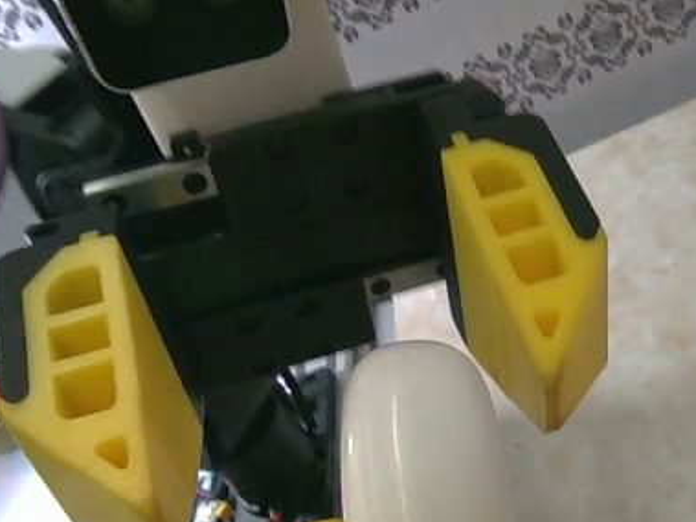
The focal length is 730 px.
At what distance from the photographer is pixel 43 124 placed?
0.991 ft

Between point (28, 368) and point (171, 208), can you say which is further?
point (171, 208)

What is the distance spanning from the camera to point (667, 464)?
374 millimetres

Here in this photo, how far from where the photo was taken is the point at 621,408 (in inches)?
16.42

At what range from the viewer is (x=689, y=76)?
672 millimetres

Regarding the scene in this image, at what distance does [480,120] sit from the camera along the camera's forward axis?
0.17 meters

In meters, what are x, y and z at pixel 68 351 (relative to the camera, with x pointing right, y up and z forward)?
(-0.054, -0.018, 0.144)

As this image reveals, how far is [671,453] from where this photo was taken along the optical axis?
37.8cm

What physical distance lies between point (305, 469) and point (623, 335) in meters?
0.23

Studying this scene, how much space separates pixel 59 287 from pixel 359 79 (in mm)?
564

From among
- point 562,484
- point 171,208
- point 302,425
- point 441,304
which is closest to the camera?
point 171,208

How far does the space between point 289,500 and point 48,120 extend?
0.28 meters

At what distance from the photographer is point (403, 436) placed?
80 mm

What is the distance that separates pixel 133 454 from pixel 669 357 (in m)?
0.39

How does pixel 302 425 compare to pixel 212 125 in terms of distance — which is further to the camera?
pixel 302 425

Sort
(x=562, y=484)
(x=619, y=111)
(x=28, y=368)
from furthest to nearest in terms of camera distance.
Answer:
(x=619, y=111) → (x=562, y=484) → (x=28, y=368)

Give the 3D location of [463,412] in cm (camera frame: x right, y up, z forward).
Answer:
(1.3, -1.8, 8.2)

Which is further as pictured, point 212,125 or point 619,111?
point 619,111

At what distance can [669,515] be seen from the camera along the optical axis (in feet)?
1.15

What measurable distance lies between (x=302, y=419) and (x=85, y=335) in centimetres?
35.6

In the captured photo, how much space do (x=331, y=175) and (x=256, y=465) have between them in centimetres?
32.1

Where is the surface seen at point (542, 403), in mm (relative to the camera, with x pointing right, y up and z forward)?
(36, -26, 128)

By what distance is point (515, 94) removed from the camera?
687mm
